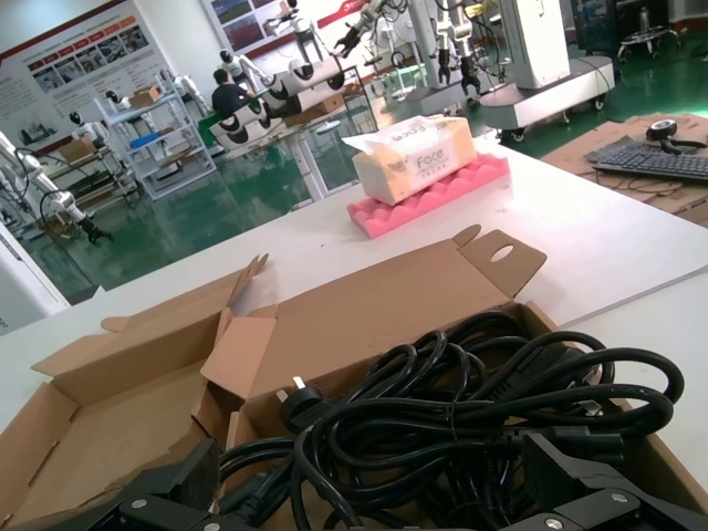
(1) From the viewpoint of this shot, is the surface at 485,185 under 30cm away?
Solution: no
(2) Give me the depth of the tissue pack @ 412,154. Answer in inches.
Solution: Close to 23.5in.
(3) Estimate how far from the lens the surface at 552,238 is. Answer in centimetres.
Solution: 45.1cm or so.
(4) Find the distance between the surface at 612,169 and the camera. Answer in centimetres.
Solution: Its depth is about 125.3cm.
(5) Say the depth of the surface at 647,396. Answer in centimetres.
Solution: Its depth is about 19.7cm.
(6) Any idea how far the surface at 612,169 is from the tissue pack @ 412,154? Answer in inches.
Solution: Estimated: 37.3in.
